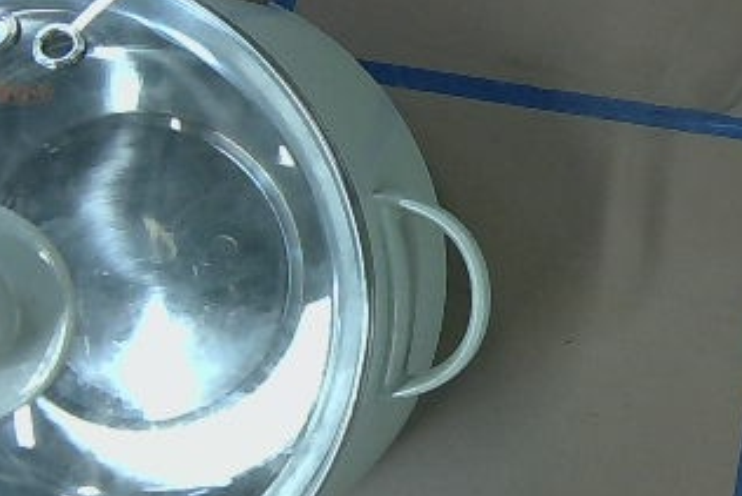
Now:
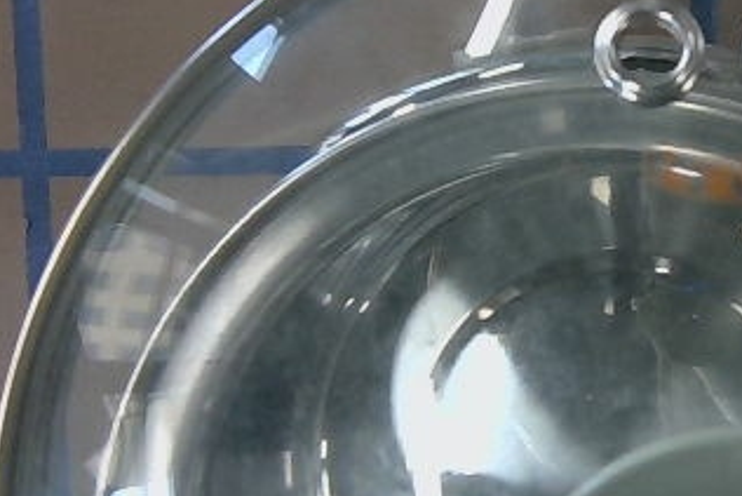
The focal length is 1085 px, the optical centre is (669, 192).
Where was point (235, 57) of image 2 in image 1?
out of view
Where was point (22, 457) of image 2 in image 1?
out of view
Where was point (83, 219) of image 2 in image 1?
out of view
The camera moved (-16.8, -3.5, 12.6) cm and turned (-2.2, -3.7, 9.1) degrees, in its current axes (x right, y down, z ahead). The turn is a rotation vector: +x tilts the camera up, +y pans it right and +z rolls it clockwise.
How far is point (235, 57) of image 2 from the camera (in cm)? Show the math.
In image 1: out of view, so can't triangulate
Depth ≈ 19.6 cm
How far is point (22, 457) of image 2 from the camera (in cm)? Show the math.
In image 1: out of view, so can't triangulate
Depth ≈ 19.4 cm
